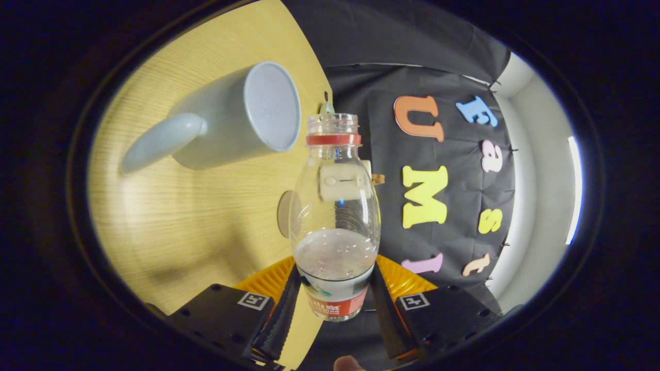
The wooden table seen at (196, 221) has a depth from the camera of 12.0 cm.
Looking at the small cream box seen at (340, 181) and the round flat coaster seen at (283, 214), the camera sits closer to the small cream box.
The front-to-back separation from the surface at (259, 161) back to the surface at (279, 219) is 5.2 cm.
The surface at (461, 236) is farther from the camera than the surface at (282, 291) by 69.0 cm.
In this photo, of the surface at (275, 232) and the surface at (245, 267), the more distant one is the surface at (275, 232).
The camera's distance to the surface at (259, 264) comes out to 21.6 cm.
